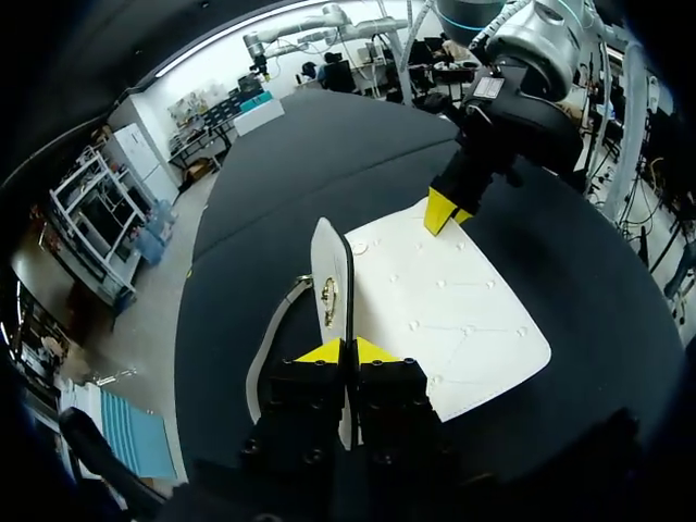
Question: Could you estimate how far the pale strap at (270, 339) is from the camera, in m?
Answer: 0.247 m

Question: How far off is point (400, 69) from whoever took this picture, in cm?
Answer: 148.9 cm

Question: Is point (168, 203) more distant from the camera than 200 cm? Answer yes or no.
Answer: Yes

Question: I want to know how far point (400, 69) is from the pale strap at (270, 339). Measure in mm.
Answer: 2242 mm

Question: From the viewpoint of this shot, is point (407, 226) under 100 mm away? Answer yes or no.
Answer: No

